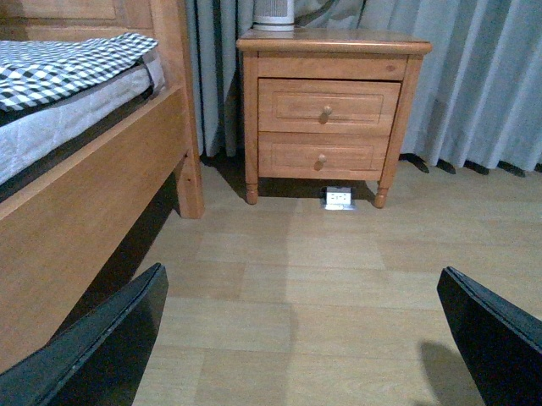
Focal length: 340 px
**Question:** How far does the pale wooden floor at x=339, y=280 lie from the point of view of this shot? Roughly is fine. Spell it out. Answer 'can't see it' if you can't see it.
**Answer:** eighty-one centimetres

